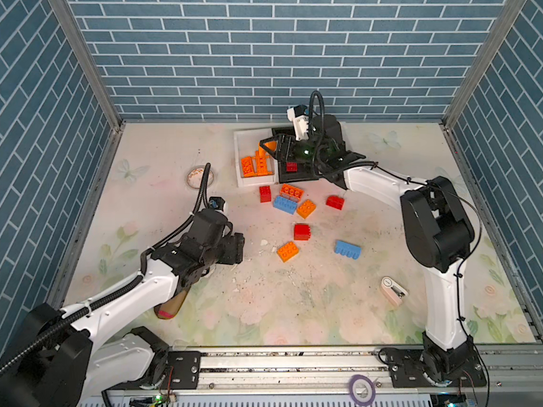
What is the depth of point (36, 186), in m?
0.845
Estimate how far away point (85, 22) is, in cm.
98.3
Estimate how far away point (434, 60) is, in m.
1.081
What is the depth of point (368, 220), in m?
0.992
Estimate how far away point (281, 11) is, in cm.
95.5
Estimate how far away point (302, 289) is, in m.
0.866
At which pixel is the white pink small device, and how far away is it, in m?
(392, 290), 0.848 m
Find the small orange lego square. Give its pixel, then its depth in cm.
(306, 208), 99.3 cm
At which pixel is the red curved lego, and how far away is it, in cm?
(331, 201), 100.5 cm
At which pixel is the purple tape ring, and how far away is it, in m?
(362, 391), 0.730 m
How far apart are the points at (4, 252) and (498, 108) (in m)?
1.301
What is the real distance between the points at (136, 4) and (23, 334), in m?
0.807
